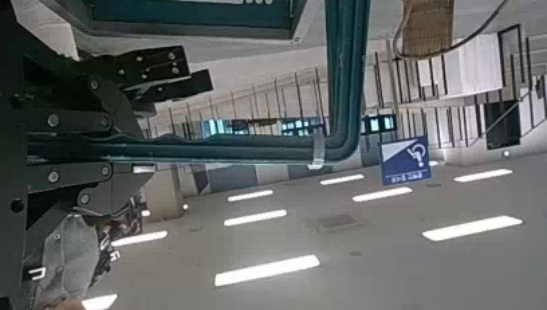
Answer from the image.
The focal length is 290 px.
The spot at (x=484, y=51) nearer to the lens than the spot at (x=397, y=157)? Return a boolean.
False
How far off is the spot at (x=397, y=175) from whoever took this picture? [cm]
Approx. 378 centimetres.
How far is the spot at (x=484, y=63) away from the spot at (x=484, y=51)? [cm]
Approx. 19 centimetres.
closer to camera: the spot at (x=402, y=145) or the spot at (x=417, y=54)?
The spot at (x=417, y=54).
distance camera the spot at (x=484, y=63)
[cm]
Approx. 469 centimetres.
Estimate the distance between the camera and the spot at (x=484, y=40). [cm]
Approx. 466 centimetres.
